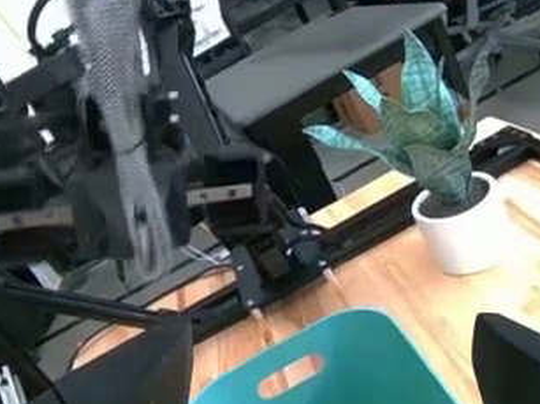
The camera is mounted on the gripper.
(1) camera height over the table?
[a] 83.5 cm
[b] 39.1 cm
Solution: b
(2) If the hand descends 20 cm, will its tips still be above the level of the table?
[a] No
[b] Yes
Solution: b
